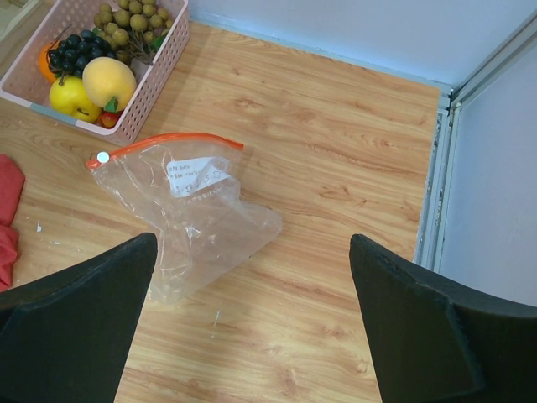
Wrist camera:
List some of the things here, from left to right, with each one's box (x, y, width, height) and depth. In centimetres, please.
1. pink plastic basket: [0, 0, 190, 145]; 55.0 cm
2. orange fruit: [38, 43, 20, 39]; 55.0 cm
3. yellow apple: [50, 76, 52, 47]; 52.6 cm
4. yellow apple: [82, 57, 55, 56]; 49.6 cm
5. red tomato: [98, 112, 23, 16]; 55.8 cm

